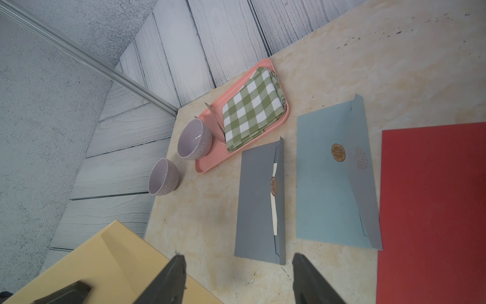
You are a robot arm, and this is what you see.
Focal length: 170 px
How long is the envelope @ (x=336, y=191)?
It's 21.5cm long.
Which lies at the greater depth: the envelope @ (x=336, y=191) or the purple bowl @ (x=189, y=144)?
The purple bowl is further.
